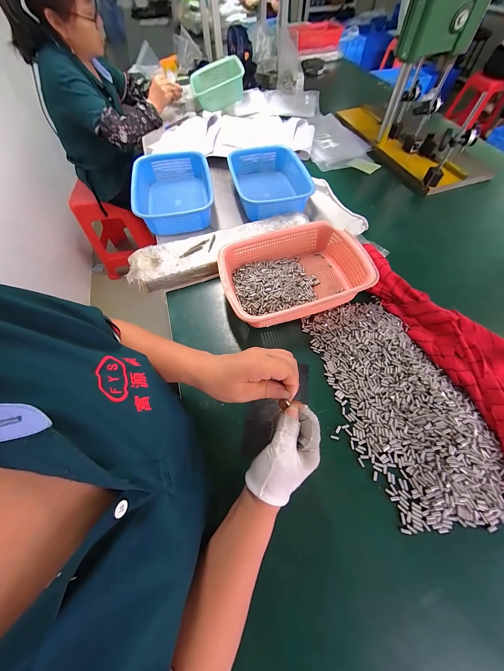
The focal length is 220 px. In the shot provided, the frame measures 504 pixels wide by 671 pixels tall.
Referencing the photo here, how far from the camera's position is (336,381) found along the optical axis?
410 mm

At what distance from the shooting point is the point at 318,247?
0.55 metres

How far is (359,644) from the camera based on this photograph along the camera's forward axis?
259 mm

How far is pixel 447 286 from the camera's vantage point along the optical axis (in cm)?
60.3

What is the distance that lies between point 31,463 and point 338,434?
37.1 cm

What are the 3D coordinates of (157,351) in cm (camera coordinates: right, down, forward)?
(-13.1, 2.2, 31.2)

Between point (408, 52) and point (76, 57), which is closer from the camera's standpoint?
point (408, 52)

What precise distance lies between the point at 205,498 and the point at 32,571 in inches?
7.51

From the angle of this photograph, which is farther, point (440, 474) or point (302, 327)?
point (302, 327)

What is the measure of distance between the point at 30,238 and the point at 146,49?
1.13 metres

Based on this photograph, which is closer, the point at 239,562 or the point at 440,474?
the point at 239,562

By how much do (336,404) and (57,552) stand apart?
37.1 centimetres

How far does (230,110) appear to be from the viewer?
0.94 m

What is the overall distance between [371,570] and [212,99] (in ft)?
4.74

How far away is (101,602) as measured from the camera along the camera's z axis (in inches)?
5.48

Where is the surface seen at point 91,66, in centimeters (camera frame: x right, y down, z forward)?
(-55.7, -93.4, 77.4)

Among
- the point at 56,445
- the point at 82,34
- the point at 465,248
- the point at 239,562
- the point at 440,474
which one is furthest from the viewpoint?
the point at 82,34

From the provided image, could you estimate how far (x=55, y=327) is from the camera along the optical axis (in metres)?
0.21

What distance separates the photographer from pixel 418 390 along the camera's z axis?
0.38 meters

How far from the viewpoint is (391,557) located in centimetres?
29.9

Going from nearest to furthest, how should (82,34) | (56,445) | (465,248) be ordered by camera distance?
(56,445) → (465,248) → (82,34)

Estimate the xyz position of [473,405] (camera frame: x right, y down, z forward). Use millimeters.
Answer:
(375, 119, 377)

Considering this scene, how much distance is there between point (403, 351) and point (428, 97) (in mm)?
873
